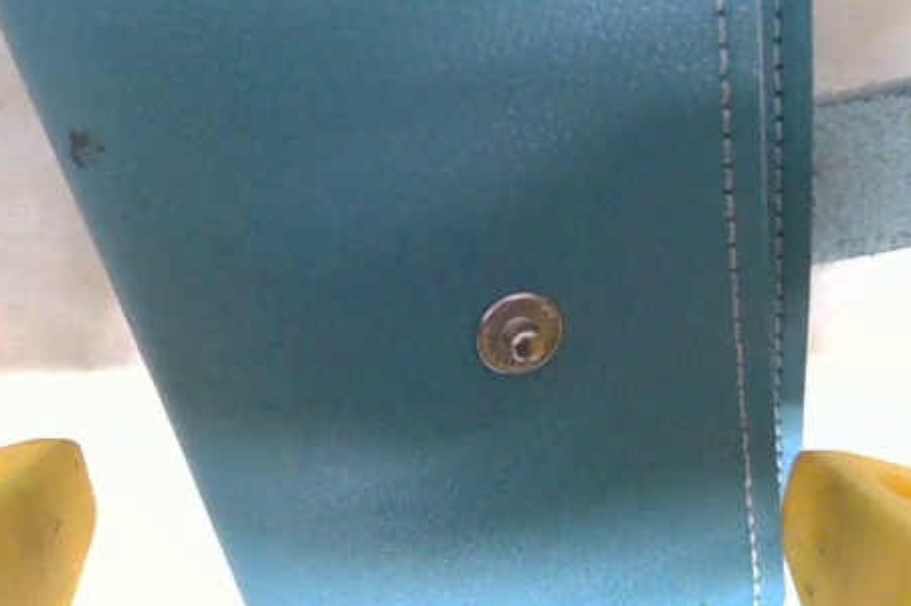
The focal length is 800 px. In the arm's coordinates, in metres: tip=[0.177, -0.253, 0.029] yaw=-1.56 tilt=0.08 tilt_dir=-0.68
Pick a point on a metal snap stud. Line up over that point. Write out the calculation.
Metal snap stud: at (520, 334)
Going straight down, the gripper lands at: (437, 484)
Gap right in the picture ≈ 0.008 m
Gap up in the picture ≈ 0.024 m
Picture right, in the arm's axes = (cos(yaw), sin(yaw)) = (cos(-1.56), sin(-1.56)) = (0.011, -1.000)
Picture up, in the arm's axes = (-sin(yaw), cos(yaw)) = (1.000, 0.011)
Move = gap right × picture right + gap up × picture up = 0.008 × (0.011, -1.000) + 0.024 × (1.000, 0.011) = (0.024, -0.008) m
Goal = tip + move = (0.177, -0.253) + (0.024, -0.008) = (0.201, -0.261) m
Length of the move = √(0.024² + (-0.008)²) = 0.025 m
Already lined up (within 0.02 m)? 0.025 ≥ 0.02, so no
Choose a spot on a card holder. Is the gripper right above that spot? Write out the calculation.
Card holder: at (405, 211)
Going straight down, the gripper lands at: (437, 484)
Gap right in the picture ≈ -0.004 m
Gap up in the picture ≈ 0.037 m
Picture right, in the arm's axes = (cos(yaw), sin(yaw)) = (cos(-1.56), sin(-1.56)) = (0.011, -1.000)
Picture up, in the arm's axes = (-sin(yaw), cos(yaw)) = (1.000, 0.011)
Move = gap right × picture right + gap up × picture up = -0.004 × (0.011, -1.000) + 0.037 × (1.000, 0.011) = (0.037, 0.004) m
Goal = tip + move = (0.177, -0.253) + (0.037, 0.004) = (0.214, -0.249) m
Length of the move = √(0.037² + 0.004²) = 0.037 m
Lined up (within 0.02 m)? 0.037 ≥ 0.02, so no
